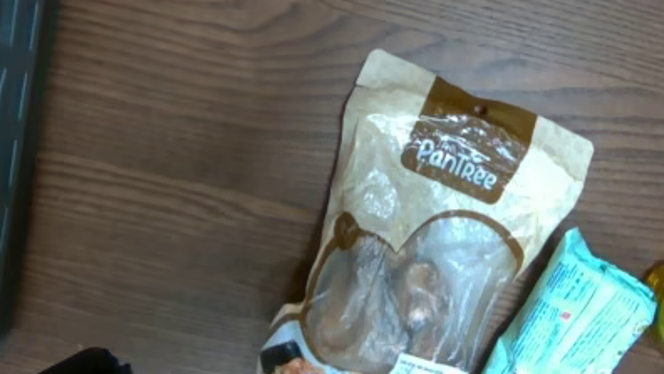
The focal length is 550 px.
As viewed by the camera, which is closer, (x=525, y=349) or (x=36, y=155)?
(x=525, y=349)

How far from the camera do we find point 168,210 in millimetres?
354

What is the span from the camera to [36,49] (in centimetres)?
30.8

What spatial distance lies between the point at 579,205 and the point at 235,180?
223mm

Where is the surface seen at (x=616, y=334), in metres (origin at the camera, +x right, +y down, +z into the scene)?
(0.176, 0.092, 0.320)

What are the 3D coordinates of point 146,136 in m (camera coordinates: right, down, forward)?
(-0.113, -0.031, 0.349)

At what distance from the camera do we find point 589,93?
0.337m

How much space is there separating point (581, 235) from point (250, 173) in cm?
21.8

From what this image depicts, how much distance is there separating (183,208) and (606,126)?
276mm

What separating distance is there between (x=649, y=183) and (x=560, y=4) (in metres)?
0.132

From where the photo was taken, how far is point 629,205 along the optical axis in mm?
343

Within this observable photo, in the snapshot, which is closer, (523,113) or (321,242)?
(523,113)

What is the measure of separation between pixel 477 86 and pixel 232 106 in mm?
154

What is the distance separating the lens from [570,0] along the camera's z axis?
33.1cm

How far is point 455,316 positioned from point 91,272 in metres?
0.230

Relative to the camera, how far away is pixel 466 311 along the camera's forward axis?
33.2cm

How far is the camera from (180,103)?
34.6 centimetres

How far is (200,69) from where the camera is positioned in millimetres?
344

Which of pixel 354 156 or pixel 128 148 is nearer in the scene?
pixel 354 156

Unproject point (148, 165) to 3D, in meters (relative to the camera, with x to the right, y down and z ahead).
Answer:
(-0.113, -0.013, 0.351)

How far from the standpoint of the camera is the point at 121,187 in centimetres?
35.3
